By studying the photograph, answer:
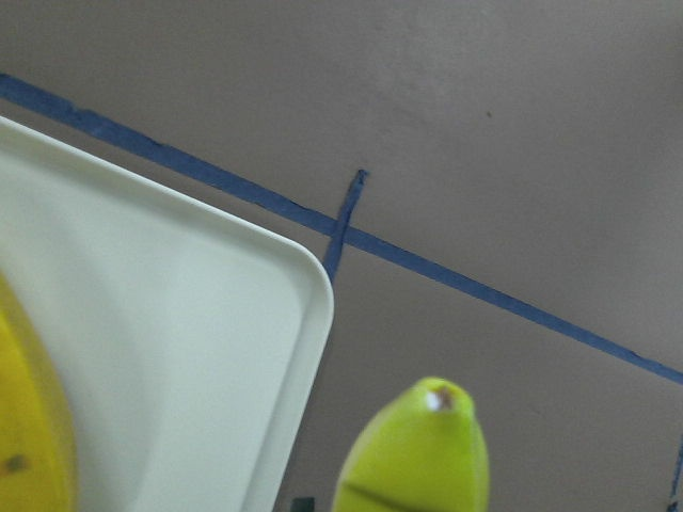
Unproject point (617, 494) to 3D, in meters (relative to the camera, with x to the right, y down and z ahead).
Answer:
(0.221, 0.190, 0.397)

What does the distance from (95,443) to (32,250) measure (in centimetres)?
8.5

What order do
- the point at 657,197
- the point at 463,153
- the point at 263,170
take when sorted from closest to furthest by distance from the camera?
the point at 263,170 → the point at 463,153 → the point at 657,197

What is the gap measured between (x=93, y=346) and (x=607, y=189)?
362 millimetres

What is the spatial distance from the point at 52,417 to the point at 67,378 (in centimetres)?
2.7

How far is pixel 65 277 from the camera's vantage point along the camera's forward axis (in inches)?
8.00

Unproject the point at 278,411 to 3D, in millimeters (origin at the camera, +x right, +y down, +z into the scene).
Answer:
(-32, 76, 248)

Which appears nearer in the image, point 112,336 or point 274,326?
point 112,336

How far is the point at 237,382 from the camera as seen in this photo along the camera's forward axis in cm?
23.9

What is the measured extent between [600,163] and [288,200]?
0.256 meters

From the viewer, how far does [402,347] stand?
29.0cm

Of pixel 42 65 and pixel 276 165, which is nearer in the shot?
pixel 42 65

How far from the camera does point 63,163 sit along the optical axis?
0.655 feet

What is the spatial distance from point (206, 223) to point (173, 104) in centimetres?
5.6

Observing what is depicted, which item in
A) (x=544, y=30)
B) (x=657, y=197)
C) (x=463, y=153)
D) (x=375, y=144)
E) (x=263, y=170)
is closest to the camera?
(x=263, y=170)

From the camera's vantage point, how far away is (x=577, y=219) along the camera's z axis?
362mm

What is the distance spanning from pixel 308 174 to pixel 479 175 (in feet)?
0.392

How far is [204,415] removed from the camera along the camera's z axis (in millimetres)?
232

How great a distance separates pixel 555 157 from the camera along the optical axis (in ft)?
1.143

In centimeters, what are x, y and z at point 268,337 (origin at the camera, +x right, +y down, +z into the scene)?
(-3.6, 3.9, 24.6)

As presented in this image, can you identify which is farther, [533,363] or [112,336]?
[533,363]

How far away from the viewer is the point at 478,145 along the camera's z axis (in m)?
0.313

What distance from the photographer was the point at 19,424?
0.170 metres
